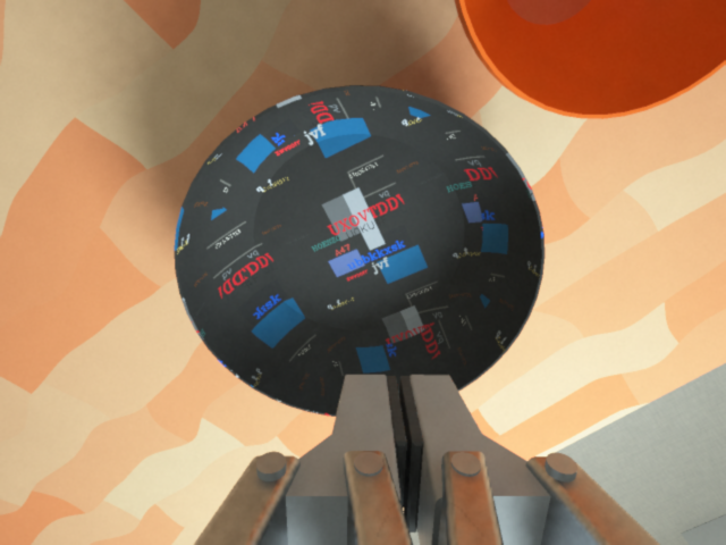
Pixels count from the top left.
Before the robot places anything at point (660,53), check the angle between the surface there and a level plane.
65 deg.
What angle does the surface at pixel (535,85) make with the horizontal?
64 deg.
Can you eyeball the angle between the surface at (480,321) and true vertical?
23 deg.
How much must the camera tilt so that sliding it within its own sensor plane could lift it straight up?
63 deg.
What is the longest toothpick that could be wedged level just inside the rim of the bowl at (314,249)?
0.135 m.
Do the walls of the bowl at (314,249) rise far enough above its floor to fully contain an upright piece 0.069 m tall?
No.
